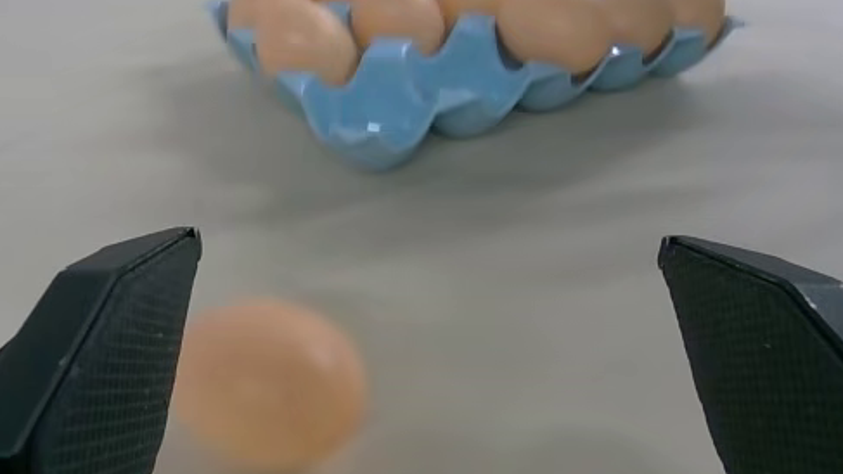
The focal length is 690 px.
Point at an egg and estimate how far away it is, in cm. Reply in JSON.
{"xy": [270, 391], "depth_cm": 15.2}
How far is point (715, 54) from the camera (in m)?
0.374
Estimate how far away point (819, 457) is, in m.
0.067
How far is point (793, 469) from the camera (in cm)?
7.1
